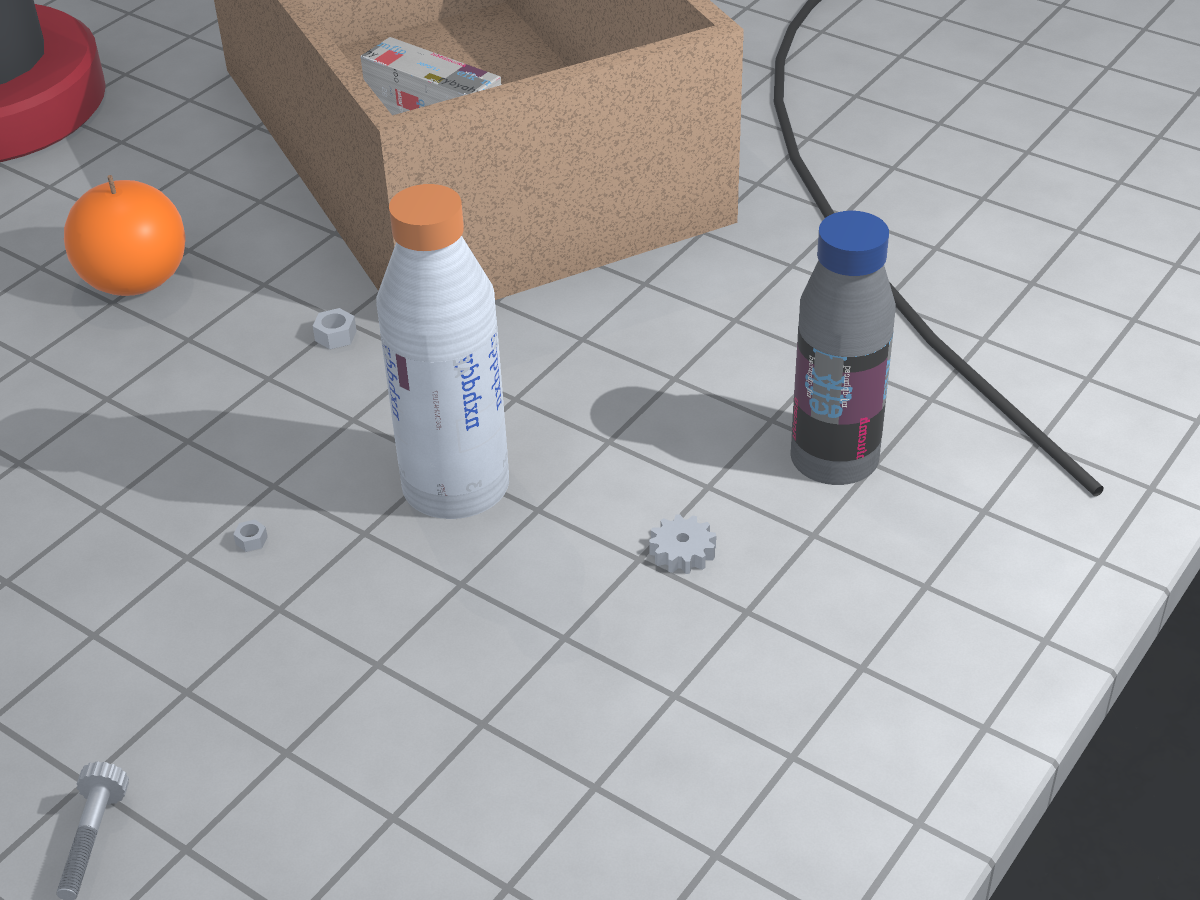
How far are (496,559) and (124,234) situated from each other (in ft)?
0.916

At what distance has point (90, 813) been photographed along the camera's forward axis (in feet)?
2.271

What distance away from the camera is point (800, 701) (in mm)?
742

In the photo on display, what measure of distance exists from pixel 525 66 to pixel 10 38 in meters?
0.308

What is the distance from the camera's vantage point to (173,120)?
1092 mm

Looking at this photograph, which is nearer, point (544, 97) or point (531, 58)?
point (544, 97)

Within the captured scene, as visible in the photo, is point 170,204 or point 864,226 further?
point 170,204

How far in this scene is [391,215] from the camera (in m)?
0.736

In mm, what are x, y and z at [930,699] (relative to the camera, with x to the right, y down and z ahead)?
(137, 103, 741)

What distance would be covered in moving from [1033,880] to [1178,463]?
36.00 inches

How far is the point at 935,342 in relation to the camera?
90.5 centimetres

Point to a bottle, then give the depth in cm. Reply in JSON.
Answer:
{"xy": [843, 352], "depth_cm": 78.4}

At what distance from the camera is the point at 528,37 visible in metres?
1.150

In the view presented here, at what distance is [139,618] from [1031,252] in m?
0.507

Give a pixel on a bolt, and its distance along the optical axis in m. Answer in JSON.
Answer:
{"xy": [98, 794], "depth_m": 0.699}

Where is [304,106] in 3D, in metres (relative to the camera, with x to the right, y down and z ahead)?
(-0.161, -0.187, 0.975)

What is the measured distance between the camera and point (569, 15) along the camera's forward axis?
3.584 feet

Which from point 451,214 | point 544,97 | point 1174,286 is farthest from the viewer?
point 1174,286

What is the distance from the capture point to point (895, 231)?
3.237 ft
